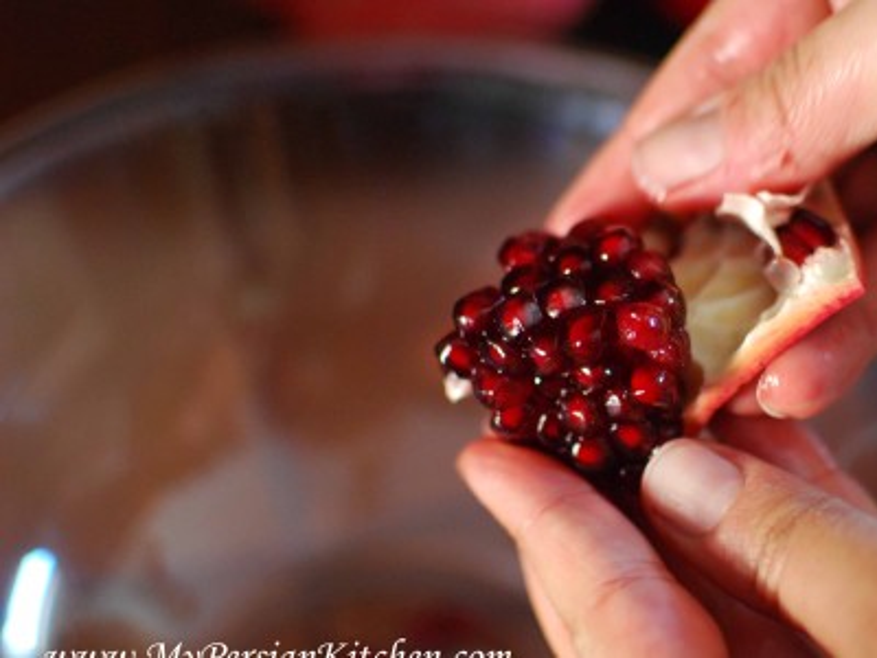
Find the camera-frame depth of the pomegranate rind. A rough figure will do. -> About 30cm.
